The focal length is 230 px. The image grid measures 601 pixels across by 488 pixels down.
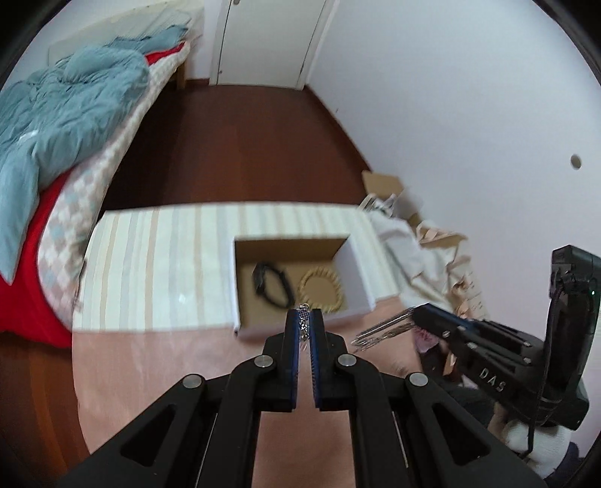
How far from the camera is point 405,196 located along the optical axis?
96.3 centimetres

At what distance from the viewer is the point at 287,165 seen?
121.0 cm

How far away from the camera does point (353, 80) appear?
1226 millimetres

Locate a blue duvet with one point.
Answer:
(63,124)

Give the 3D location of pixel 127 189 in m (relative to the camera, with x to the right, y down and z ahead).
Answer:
(-0.843, -0.319, 0.845)

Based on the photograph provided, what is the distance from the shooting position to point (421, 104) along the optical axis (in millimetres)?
804

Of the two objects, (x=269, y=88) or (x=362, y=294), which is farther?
(x=269, y=88)

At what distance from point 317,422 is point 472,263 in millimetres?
817

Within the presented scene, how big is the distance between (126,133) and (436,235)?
112.9 cm

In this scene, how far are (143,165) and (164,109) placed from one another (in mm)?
733

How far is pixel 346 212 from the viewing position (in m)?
0.48

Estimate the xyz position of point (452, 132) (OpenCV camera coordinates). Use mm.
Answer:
(619, -504, 700)

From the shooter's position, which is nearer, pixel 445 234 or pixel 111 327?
pixel 111 327

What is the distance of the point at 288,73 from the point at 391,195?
1.78m

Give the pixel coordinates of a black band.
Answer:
(272, 287)

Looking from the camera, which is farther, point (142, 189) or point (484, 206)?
point (142, 189)

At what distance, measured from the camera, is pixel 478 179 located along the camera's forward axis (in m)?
0.64

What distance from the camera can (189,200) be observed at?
3.008ft

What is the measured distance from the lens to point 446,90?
0.65 m

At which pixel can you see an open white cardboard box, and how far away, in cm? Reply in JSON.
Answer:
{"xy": [358, 277], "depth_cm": 32.8}

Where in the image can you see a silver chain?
[303,322]

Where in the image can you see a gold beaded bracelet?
(322, 289)
